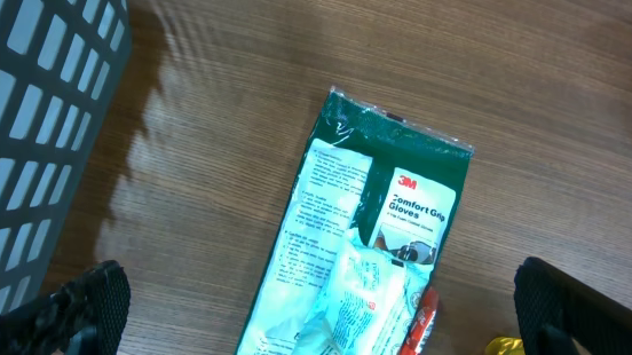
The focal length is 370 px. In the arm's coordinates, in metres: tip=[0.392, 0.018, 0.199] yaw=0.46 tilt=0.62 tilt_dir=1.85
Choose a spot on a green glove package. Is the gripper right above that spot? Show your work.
Green glove package: pixel (379, 230)
Where the gripper would land: (290, 230)
Gap right in the image ≈ 0.071 m
Gap up in the image ≈ -0.001 m
Image right, in the arm's axes = (cos(yaw), sin(yaw)) = (cos(0.46), sin(0.46)) = (0.896, 0.444)
Image up, in the arm's axes = (-sin(yaw), cos(yaw)) = (-0.444, 0.896)
Move = gap right × image right + gap up × image up = 0.071 × (0.896, 0.444) + (-0.001) × (-0.444, 0.896) = (0.064, 0.031) m
Goal = tip + move = (0.392, 0.018) + (0.064, 0.031) = (0.456, 0.049) m
Length of the move = √(0.064² + 0.031²) = 0.071 m
Lined up (within 0.02 m)? 0.071 ≥ 0.02, so no
